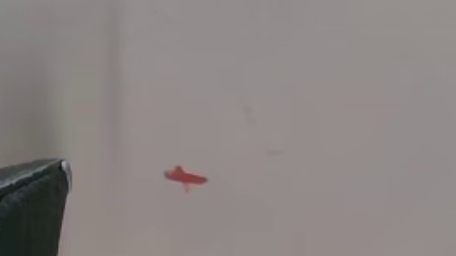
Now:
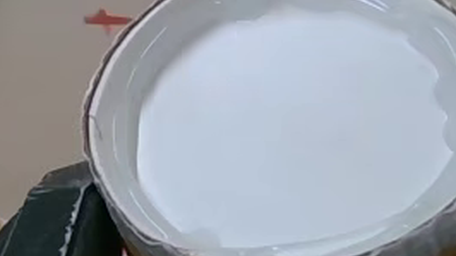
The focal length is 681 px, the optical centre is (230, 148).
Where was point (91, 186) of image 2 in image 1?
on the gripper
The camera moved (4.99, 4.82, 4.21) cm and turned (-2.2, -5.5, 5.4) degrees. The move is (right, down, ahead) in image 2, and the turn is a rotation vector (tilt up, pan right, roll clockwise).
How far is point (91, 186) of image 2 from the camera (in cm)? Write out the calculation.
Match in image 1: it moves with the camera, so can't triangulate
Depth by eye ~ 9.0 cm
